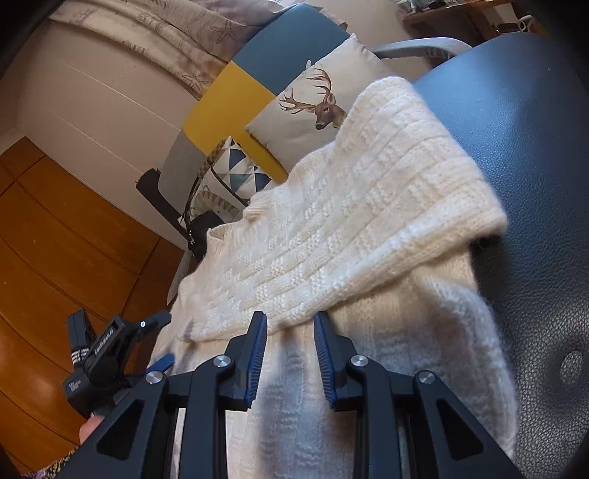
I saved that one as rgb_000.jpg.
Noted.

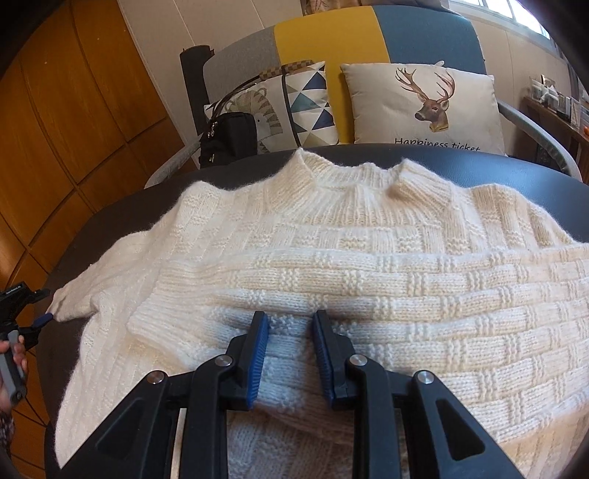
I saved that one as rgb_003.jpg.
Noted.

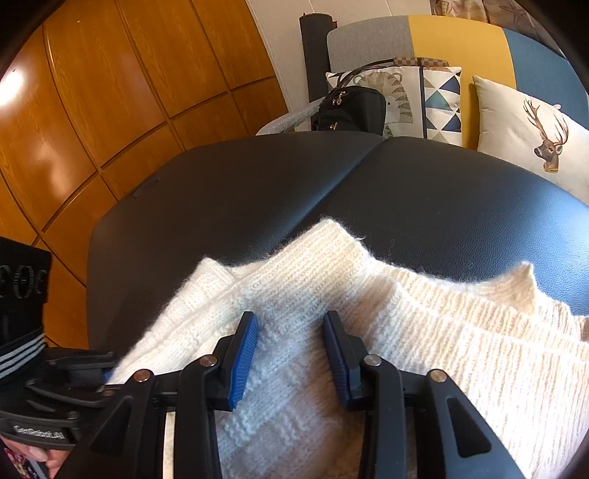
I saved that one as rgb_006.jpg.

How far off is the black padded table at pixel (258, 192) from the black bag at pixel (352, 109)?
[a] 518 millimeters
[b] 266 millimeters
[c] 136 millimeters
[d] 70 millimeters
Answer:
a
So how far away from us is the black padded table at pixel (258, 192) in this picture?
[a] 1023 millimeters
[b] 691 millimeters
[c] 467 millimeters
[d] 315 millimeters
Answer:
d
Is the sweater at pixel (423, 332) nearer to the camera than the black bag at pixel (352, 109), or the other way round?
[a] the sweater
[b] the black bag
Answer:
a
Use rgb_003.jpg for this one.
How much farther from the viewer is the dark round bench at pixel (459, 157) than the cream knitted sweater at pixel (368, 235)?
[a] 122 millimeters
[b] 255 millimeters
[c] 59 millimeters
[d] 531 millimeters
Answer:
c
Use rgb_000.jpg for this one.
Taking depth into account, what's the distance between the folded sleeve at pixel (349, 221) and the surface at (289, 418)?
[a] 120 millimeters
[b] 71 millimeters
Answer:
a
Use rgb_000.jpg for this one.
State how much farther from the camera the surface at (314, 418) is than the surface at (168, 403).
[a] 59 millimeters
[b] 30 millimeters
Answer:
b
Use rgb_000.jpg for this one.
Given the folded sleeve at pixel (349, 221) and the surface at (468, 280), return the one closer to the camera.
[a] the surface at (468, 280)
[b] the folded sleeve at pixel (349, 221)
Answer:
a
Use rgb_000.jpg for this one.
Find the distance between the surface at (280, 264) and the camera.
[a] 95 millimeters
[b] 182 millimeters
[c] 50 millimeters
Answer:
b
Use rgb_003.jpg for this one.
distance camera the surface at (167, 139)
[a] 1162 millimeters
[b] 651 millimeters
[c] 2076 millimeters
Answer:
a
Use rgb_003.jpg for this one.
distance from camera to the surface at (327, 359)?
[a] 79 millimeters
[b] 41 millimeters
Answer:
a
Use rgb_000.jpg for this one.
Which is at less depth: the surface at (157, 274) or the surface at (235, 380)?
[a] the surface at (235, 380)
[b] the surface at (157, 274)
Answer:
a
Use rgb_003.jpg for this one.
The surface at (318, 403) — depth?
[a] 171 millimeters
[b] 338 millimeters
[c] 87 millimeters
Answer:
c
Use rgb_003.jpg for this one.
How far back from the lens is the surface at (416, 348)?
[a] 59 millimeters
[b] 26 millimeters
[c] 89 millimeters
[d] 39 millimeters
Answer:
c
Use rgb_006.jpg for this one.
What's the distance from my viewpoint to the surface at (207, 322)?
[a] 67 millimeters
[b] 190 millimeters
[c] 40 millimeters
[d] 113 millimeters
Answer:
d
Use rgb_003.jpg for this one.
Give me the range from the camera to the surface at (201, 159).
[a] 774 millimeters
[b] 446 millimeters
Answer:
a
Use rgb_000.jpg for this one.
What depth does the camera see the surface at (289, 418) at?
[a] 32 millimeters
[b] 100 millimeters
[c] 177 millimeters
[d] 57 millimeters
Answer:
b
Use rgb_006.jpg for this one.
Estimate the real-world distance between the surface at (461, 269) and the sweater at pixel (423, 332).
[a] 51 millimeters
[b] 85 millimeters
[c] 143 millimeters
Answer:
b
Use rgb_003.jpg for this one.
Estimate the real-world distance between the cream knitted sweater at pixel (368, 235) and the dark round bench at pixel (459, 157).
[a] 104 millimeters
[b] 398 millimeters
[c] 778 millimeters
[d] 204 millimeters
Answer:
d
